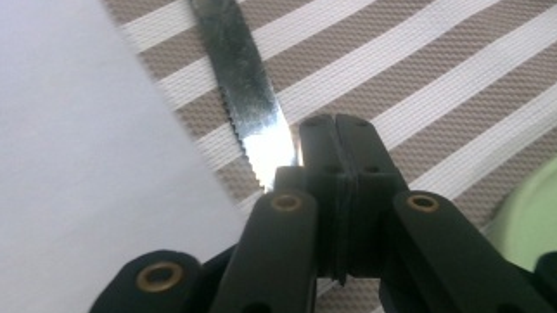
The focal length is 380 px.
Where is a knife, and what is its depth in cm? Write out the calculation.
Pixel: (239, 71)
Edge pixels: (218, 84), (263, 67)
Span in pixels = √((263 - 218)² + (84 - 67)²) = 48 px
Physical span ≈ 1.5 cm
Depth = focal length × physical span / span in pixels = 380 × 1.5 / 48 = 11.9 cm
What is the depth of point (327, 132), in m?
0.10
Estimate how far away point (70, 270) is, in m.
0.10
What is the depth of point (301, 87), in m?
0.12
